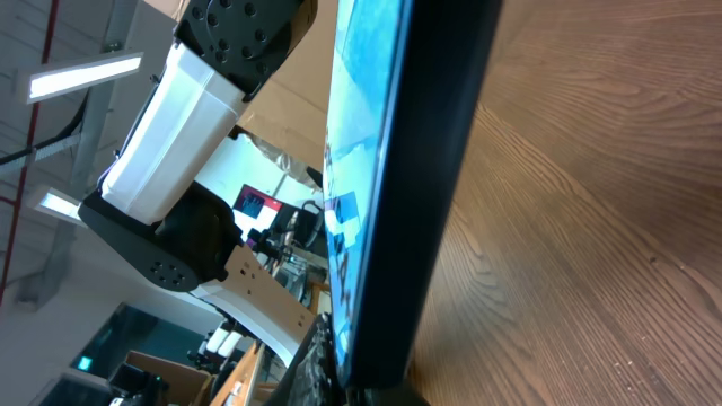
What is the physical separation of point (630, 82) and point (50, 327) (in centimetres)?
478.9

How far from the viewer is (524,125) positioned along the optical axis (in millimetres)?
611

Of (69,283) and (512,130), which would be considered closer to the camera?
(512,130)

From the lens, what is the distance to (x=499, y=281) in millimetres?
482

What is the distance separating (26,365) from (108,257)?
1.144 meters

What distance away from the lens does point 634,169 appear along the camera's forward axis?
1.239ft

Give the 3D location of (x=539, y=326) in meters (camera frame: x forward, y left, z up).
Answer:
(0.389, -0.195, -0.134)

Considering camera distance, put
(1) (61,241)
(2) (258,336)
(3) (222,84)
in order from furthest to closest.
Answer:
(1) (61,241), (2) (258,336), (3) (222,84)

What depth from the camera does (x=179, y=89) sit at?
0.250 m

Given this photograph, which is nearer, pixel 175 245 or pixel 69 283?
pixel 175 245

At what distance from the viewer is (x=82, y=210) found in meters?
0.317

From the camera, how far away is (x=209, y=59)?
0.218 meters

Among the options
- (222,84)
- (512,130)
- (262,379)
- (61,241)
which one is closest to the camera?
(222,84)

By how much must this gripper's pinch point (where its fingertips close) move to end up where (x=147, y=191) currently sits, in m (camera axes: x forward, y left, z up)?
(0.217, 0.181, 0.044)

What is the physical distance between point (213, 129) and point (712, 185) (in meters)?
0.406

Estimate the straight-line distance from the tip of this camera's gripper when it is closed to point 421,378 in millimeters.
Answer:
498

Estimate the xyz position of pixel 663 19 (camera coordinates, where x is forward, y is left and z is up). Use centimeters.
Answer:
(44.1, -37.2, 22.1)

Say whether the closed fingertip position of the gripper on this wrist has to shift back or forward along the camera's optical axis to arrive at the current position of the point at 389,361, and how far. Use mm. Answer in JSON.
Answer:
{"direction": "back", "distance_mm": 39}

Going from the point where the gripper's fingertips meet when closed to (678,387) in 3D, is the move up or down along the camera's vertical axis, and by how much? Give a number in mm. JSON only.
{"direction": "down", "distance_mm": 98}

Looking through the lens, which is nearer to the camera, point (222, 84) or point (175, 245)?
point (222, 84)

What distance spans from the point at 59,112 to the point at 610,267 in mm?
3772

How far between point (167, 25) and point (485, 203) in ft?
11.023

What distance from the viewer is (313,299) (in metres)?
2.152

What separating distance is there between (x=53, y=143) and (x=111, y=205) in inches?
133.94

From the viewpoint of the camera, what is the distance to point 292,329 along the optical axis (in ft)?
1.459

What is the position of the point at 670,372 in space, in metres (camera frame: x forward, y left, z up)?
(0.268, -0.231, -0.127)

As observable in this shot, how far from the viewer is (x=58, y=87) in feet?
7.598
